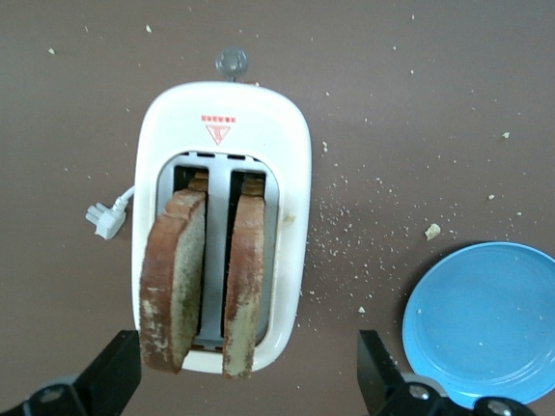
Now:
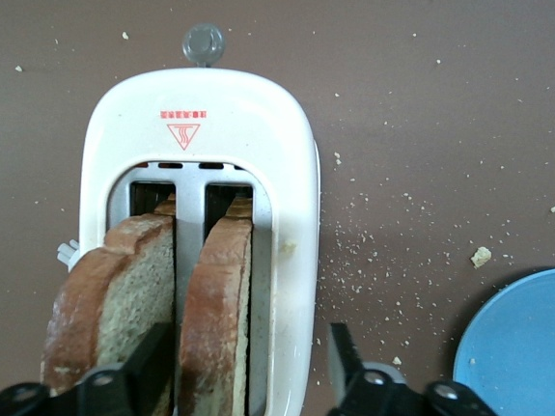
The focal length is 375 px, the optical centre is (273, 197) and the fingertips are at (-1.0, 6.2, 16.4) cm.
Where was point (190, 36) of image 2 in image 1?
[223, 56]
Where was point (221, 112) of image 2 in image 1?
[246, 119]
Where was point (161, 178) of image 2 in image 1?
[198, 163]
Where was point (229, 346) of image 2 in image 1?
[258, 278]
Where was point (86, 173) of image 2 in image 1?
[141, 157]
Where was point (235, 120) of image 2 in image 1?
[257, 125]
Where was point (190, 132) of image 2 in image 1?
[223, 132]
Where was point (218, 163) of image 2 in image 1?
[241, 155]
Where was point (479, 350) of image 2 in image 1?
[424, 303]
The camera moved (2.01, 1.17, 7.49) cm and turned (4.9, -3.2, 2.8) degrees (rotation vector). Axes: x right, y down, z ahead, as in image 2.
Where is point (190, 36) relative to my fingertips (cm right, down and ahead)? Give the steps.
Match in image 1: (223, 56)
Lens distortion: small
Corrected for the turn = (223, 56) rotated by (-4.9, 3.2, -2.8) degrees = (239, 94)
Disparity in y = 94 - 36 = 58 px
Pixels from centre = 94 - 197 = -103 px
Depth = (focal length * move down - pixels from centre * move ahead) / disparity = (375 * 1.17 - (-103) * 7.49) / 58 = (438.75 - (-771.47)) / 58 = 1210.22 / 58 = 20.9 cm
Right of the camera = (x - centre x) * depth / focal length = (190 - 273) * 20.9 / 375 = -4.6 cm
Down from the camera = (y - centre y) * depth / focal length = (36 - 197) * 20.9 / 375 = -9.0 cm
From the fingertips = (right, down, depth) - fingertips = (-4.6, -9.0, 20.9) - (-1.0, 6.2, 16.4) = (-3.6, -15.2, 4.5) cm
Between the fingers? no
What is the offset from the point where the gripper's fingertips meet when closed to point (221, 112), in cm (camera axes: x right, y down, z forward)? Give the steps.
Match in image 1: (246, 119)
Lens distortion: small
Corrected for the turn = (246, 119) rotated by (-4.9, 3.2, -2.8) degrees = (264, 153)
Disparity in x = 264 - 221 = 43 px
Pixels from centre = 264 - 273 = -9 px
Depth = (focal length * move right - pixels from centre * move ahead) / disparity = (375 * 2.01 - (-9) * 7.49) / 43 = (753.75 - (-67.41)) / 43 = 821.16 / 43 = 19.1 cm
Right of the camera = (x - centre x) * depth / focal length = (221 - 273) * 19.1 / 375 = -2.6 cm
Down from the camera = (y - centre y) * depth / focal length = (112 - 197) * 19.1 / 375 = -4.3 cm
From the fingertips = (right, down, depth) - fingertips = (-2.6, -4.3, 19.1) - (-1.0, 6.2, 16.4) = (-1.6, -10.5, 2.7) cm
Between the fingers? no
